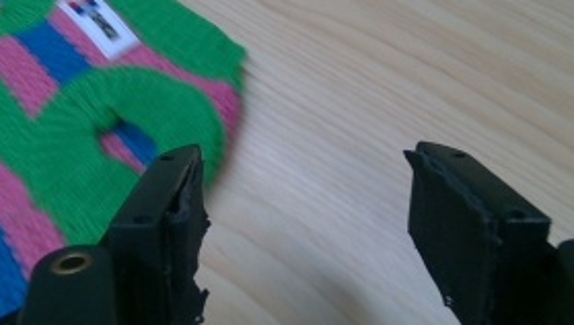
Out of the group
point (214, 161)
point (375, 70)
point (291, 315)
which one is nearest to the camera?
point (291, 315)

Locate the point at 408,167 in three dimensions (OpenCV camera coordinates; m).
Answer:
(0.042, 0.002, 0.156)

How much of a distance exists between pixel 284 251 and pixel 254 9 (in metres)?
0.108

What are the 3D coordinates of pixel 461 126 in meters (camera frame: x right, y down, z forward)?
(0.064, -0.013, 0.165)

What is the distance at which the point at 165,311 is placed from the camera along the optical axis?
0.072m

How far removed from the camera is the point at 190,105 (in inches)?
6.35

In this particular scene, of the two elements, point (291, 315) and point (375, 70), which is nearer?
point (291, 315)

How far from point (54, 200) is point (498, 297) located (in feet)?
0.432

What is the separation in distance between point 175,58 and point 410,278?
116mm

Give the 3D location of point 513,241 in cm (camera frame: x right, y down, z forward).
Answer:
(3.4, 1.2, 6.9)

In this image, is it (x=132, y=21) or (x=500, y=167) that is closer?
(x=500, y=167)

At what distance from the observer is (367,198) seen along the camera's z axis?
0.150 m

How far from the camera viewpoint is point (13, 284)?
0.132 meters

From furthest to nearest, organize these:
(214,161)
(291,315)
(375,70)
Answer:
(375,70)
(214,161)
(291,315)

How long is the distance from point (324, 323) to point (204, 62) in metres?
0.104

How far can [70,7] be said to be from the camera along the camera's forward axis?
0.182 meters

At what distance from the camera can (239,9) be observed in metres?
0.191

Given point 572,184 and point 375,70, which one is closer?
point 572,184

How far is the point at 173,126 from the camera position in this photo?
0.158m

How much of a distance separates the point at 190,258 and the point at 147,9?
0.458 feet

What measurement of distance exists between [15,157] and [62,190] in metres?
0.022

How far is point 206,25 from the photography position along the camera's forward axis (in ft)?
0.596

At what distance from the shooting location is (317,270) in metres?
0.139
